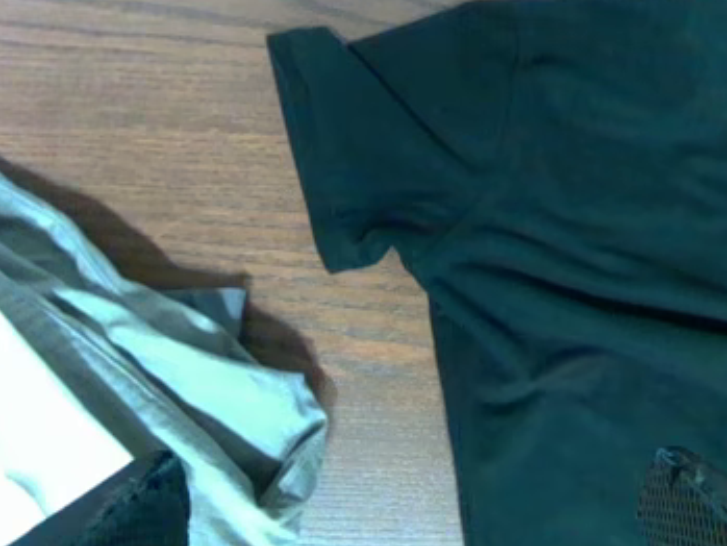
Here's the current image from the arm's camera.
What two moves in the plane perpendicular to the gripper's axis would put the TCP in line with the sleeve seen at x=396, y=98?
Left: 1.3cm, down: 3.0cm.
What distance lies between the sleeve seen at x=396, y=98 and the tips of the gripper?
Approx. 34.2cm.
